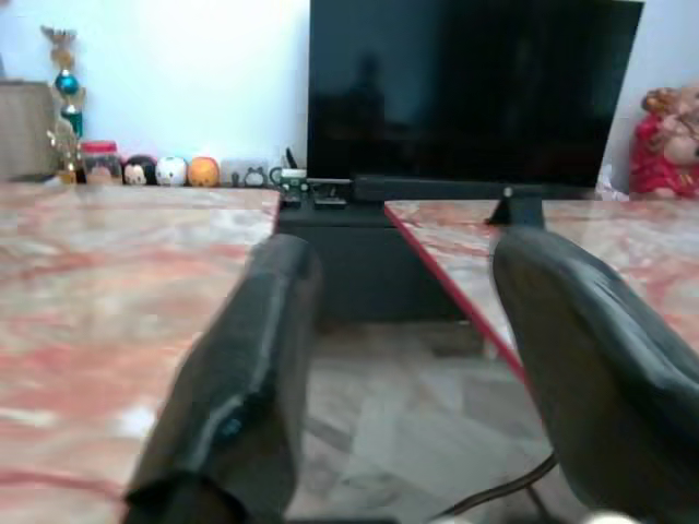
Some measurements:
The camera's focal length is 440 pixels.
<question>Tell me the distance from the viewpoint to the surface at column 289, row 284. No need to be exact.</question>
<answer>8 cm</answer>
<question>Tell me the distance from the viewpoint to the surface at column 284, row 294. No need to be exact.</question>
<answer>7 cm</answer>
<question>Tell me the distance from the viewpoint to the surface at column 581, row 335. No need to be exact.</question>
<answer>7 cm</answer>
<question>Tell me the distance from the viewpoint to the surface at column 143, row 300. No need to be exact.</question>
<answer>45 cm</answer>
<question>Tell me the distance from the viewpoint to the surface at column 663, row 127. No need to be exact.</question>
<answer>144 cm</answer>
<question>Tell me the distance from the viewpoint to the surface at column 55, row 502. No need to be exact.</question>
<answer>24 cm</answer>
